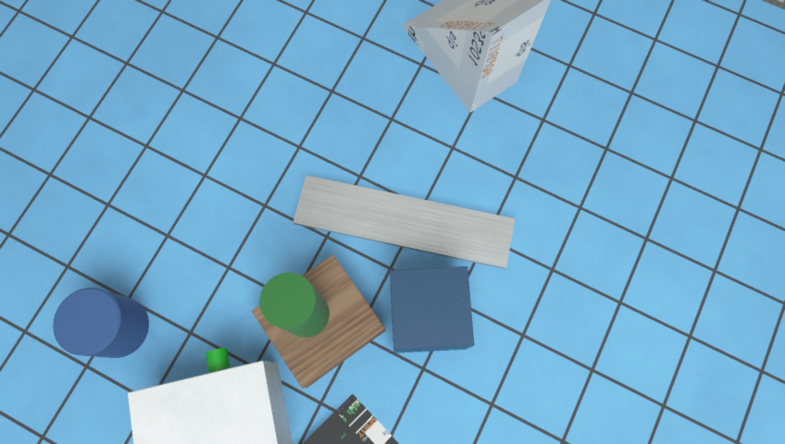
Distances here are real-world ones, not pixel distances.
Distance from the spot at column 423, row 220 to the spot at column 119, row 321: 19.6 cm
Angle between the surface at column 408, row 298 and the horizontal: 0°
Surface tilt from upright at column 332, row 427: 82°
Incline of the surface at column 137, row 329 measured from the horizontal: 90°
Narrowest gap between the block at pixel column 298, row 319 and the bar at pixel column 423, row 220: 1.8 cm
